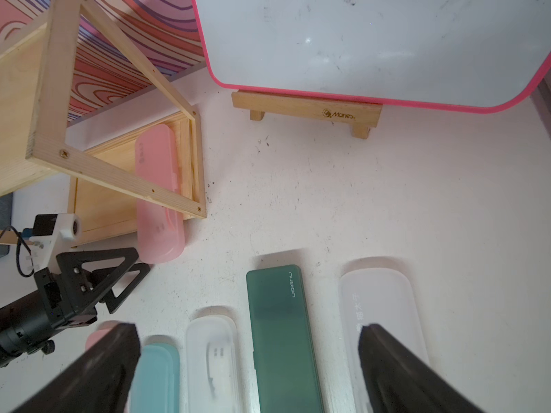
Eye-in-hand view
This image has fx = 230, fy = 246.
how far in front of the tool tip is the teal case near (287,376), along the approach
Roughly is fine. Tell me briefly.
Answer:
The teal case near (287,376) is 91mm ahead.
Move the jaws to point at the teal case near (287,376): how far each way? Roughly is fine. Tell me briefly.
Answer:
39mm to the right and 188mm down.
